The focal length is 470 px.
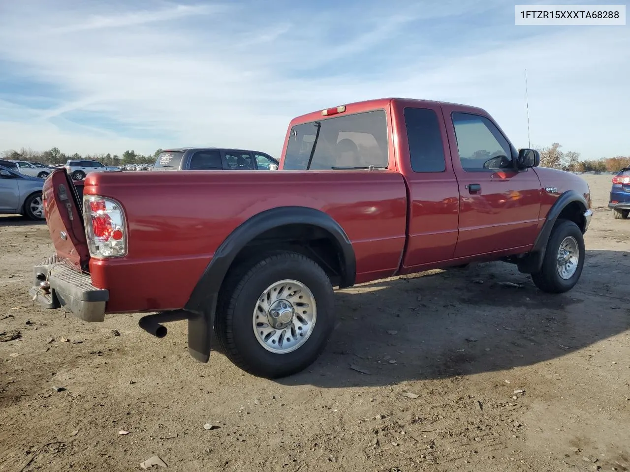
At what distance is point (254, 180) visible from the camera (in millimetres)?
3070

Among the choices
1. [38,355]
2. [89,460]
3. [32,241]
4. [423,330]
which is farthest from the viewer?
[32,241]

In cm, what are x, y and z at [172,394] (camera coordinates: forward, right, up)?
(308, -94, -105)

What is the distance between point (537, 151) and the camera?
15.6 feet

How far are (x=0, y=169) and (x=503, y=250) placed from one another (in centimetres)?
1173

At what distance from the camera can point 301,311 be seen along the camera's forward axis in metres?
3.40

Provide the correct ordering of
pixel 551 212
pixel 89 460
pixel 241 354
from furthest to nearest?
pixel 551 212
pixel 241 354
pixel 89 460

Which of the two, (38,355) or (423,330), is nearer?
(38,355)

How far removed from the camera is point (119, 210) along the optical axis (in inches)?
103

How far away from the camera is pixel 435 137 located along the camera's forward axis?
423cm

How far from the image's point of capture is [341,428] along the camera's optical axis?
8.75ft

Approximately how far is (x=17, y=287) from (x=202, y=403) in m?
3.81

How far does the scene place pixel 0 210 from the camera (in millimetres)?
11438

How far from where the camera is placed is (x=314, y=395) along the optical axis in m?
3.07

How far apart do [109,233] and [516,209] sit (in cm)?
388

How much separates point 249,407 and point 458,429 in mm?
1250

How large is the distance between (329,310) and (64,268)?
74.3 inches

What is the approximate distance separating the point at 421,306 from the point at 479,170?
5.08 ft

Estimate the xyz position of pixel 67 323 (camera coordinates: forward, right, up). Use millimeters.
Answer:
(4355, -2315, -816)

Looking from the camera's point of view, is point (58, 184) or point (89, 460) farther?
point (58, 184)

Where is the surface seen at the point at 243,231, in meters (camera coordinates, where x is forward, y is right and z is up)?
(2.97, -0.45, 0.03)

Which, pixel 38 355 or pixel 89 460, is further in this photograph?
pixel 38 355

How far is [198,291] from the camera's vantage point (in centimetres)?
289
